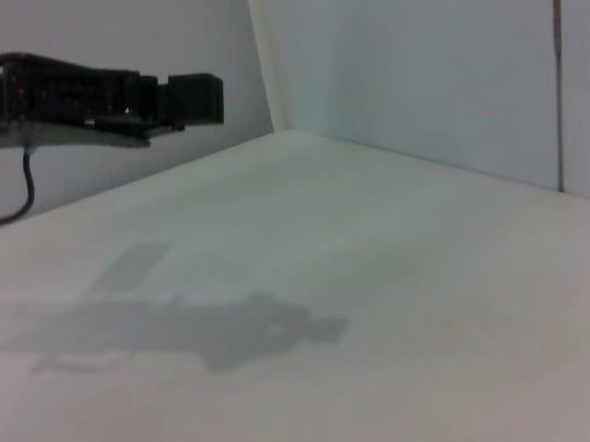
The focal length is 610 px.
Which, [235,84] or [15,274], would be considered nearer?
[15,274]

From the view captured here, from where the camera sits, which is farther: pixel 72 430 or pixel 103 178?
pixel 103 178

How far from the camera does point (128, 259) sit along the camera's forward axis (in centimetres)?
53.7

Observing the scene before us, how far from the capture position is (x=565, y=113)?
1.509ft

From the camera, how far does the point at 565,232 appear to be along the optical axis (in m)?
0.441

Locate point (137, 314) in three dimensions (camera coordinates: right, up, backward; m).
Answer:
(-0.115, -0.068, -0.447)

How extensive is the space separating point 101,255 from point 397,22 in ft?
1.113

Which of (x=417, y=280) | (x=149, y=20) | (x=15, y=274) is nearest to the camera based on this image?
(x=417, y=280)

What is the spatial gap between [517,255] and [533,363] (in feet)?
0.370

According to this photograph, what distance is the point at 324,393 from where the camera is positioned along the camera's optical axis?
0.334 meters

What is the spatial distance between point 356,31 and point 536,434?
0.429m

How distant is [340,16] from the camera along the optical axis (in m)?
0.613

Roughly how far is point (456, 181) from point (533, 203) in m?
0.080

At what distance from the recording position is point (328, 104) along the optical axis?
0.698 metres

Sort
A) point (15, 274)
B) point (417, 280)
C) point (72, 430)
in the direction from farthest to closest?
1. point (15, 274)
2. point (417, 280)
3. point (72, 430)

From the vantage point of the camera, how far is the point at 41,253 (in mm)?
582

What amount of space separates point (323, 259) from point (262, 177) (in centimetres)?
21.3

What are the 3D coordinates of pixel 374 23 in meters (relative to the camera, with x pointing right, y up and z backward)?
(0.075, 0.186, -0.579)

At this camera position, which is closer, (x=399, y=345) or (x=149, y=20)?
(x=399, y=345)

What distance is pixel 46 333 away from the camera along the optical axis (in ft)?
1.464

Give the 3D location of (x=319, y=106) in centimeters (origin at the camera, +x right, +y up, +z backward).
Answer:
(2.8, 13.4, -71.6)

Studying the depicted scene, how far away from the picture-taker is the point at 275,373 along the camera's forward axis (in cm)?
35.6

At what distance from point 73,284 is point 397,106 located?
34.3 centimetres
